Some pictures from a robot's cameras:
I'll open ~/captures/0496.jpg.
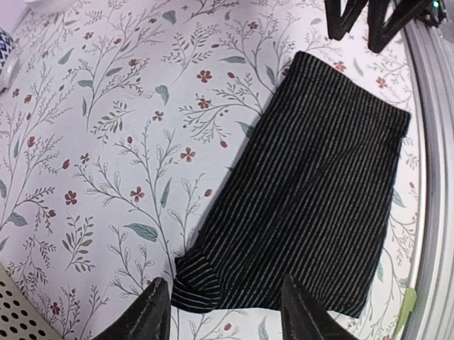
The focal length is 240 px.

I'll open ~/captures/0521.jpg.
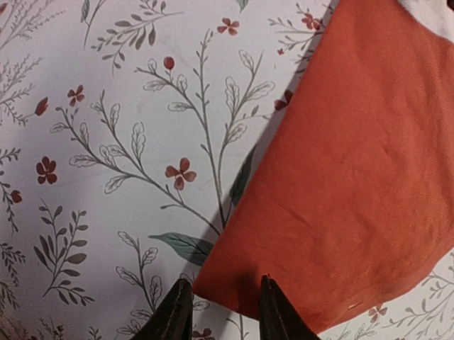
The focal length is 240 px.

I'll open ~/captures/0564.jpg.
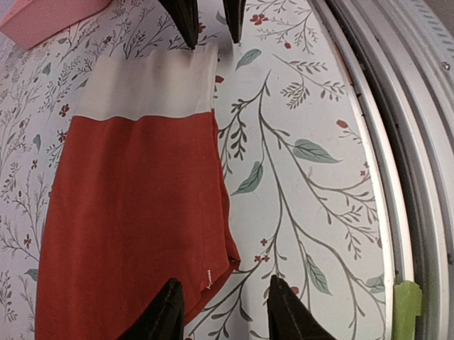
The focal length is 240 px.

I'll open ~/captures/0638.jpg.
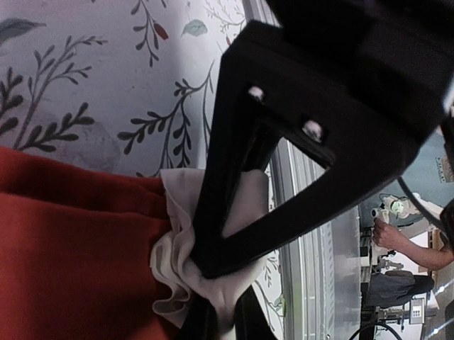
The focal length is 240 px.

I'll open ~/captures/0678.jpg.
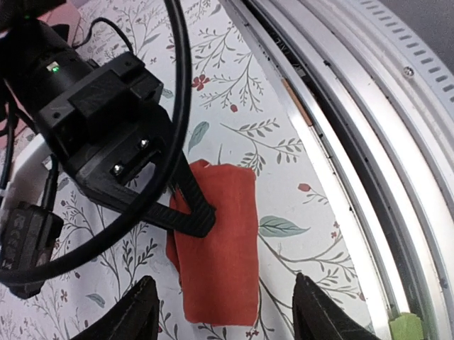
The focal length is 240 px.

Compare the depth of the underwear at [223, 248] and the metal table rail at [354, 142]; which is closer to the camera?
the underwear
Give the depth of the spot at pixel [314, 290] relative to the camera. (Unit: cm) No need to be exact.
8 centimeters
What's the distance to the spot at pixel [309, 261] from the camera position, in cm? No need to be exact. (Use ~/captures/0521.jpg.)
10 centimeters
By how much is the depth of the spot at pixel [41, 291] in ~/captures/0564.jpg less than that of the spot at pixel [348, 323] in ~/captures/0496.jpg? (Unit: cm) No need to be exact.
4 centimeters
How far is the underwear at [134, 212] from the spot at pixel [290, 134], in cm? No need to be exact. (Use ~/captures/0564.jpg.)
12 centimeters
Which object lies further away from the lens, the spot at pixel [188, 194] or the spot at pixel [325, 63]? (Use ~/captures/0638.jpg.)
the spot at pixel [188, 194]
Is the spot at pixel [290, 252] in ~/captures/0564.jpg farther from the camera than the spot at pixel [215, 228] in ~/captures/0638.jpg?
yes
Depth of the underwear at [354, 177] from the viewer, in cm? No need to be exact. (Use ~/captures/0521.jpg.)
11 centimeters
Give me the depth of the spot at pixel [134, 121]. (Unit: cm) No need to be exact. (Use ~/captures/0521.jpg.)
11 centimeters
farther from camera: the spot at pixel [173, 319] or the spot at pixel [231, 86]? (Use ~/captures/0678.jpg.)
the spot at pixel [231, 86]
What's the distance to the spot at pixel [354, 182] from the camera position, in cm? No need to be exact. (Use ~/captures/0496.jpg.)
22 centimeters
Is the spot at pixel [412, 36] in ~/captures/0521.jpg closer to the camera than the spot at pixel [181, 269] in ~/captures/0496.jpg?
yes
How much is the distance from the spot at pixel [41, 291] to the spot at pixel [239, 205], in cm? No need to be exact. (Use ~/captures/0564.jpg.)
19 centimeters
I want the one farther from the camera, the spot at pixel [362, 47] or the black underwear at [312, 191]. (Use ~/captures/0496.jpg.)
the spot at pixel [362, 47]
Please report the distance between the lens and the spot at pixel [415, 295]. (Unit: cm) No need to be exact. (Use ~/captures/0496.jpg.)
20 centimeters
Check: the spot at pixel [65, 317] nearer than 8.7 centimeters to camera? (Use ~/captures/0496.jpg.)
no
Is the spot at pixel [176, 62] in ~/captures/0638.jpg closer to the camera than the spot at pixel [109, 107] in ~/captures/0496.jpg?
yes
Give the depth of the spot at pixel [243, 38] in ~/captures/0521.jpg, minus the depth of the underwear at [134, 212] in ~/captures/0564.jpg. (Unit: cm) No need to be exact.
-4 centimeters
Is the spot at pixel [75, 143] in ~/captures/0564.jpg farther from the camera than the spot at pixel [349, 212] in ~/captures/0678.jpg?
yes
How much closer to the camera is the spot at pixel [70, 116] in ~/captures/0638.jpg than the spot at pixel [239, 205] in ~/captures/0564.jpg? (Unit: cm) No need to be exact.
9 centimeters
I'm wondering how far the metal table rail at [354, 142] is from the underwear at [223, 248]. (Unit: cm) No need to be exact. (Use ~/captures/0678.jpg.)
13 centimeters
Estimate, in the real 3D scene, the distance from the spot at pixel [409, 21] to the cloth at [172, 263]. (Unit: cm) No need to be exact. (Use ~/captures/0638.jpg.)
9 centimeters
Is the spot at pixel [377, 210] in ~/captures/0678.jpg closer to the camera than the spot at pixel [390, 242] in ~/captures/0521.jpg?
no
